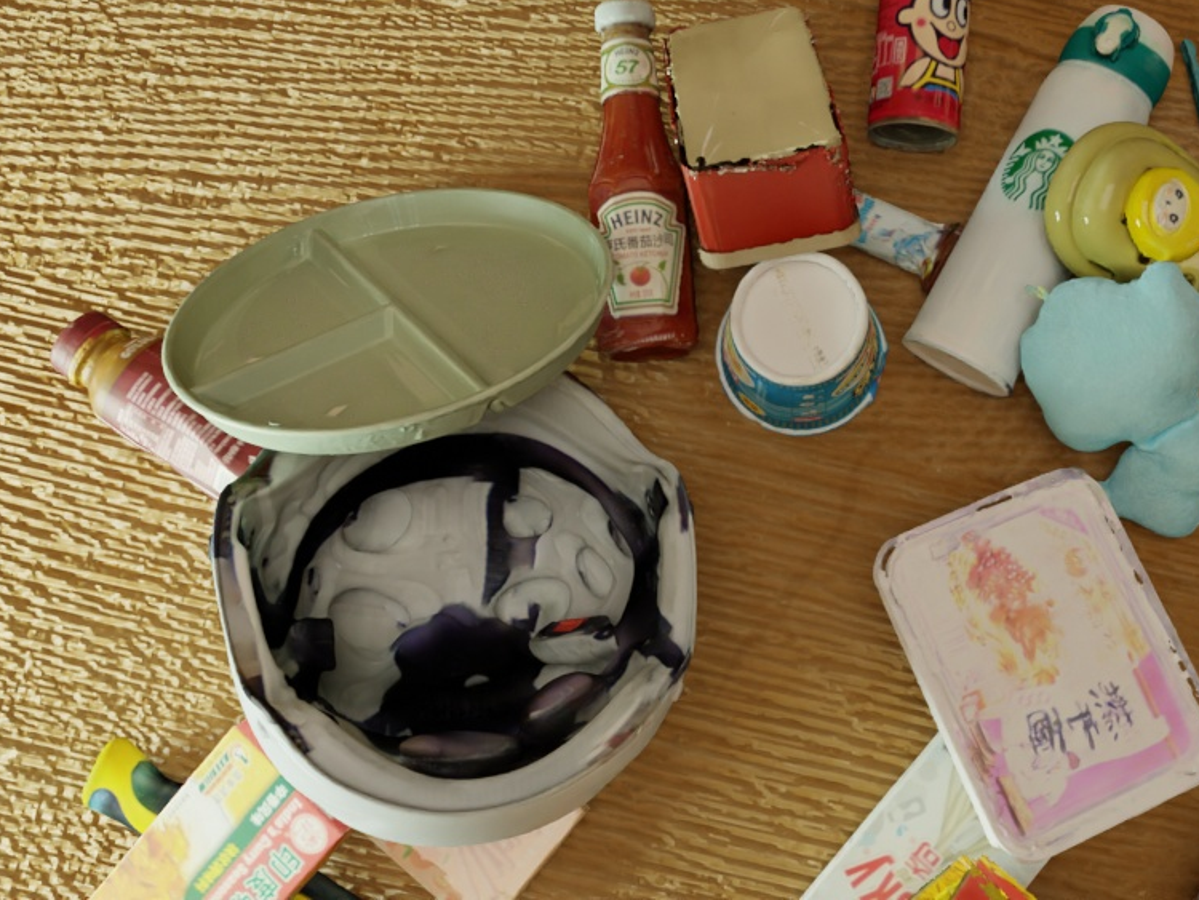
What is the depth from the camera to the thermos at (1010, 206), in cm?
81.7
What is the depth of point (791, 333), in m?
0.738
